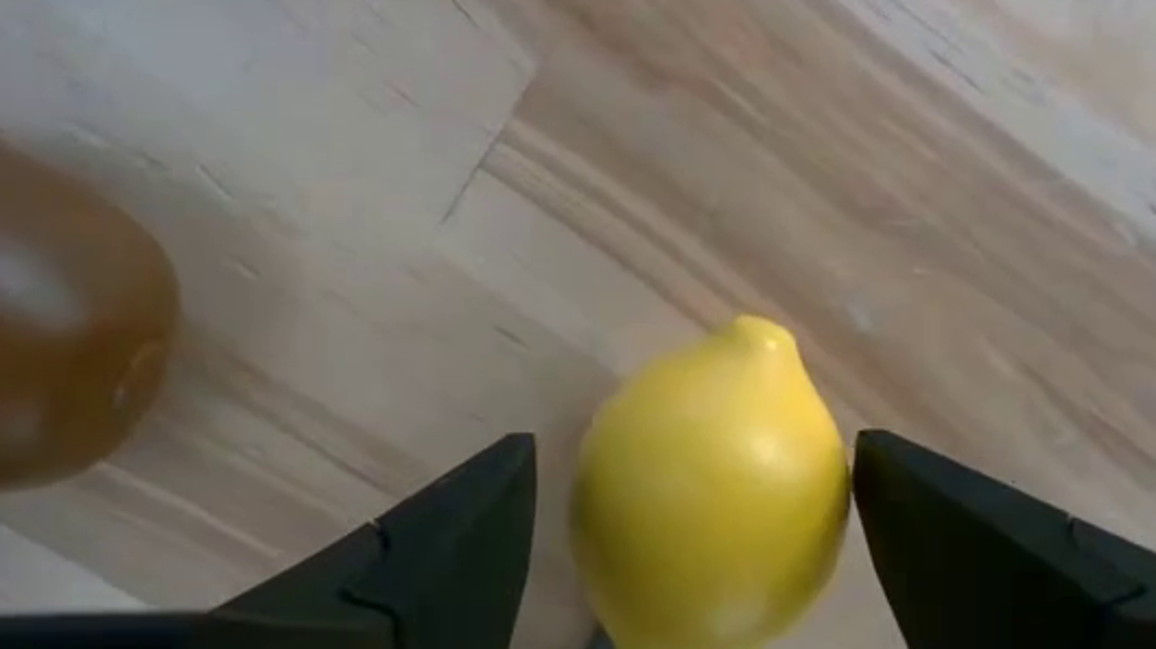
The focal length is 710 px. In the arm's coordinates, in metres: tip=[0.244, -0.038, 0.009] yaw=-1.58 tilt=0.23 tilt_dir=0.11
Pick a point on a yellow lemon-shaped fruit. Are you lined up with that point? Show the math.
Yellow lemon-shaped fruit: pixel (711, 486)
Spot straight below the gripper: (711, 457)
Error right in the picture ≈ -0.001 m
Error up in the picture ≈ 0.001 m
Picture right, in the arm's axes = (cos(yaw), sin(yaw)) = (cos(-1.58), sin(-1.58)) = (-0.009, -1.000)
Picture up, in the arm's axes = (-sin(yaw), cos(yaw)) = (1.000, -0.009)
Move = error right × picture right + error up × picture up = -0.001 × (-0.009, -1.000) + 0.001 × (1.000, -0.009) = (0.001, 0.001) m
Goal = tip + move = (0.244, -0.038) + (0.001, 0.001) = (0.245, -0.037) m
Length of the move = √(0.001² + 0.001²) = 0.001 m
Lined up (within 0.02 m)? 0.001 < 0.02, so yes
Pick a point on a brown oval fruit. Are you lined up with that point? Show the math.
Brown oval fruit: pixel (51, 278)
Spot straight below the gripper: (711, 457)
Error right in the picture ≈ -0.089 m
Error up in the picture ≈ 0.028 m
Picture right, in the arm's axes = (cos(yaw), sin(yaw)) = (cos(-1.58), sin(-1.58)) = (-0.009, -1.000)
Picture up, in the arm's axes = (-sin(yaw), cos(yaw)) = (1.000, -0.009)
Move = error right × picture right + error up × picture up = -0.089 × (-0.009, -1.000) + 0.028 × (1.000, -0.009) = (0.029, 0.089) m
Goal = tip + move = (0.244, -0.038) + (0.029, 0.089) = (0.273, 0.051) m
Length of the move = √(0.029² + 0.089²) = 0.094 m
Lined up (within 0.02 m)? 0.094 ≥ 0.02, so no
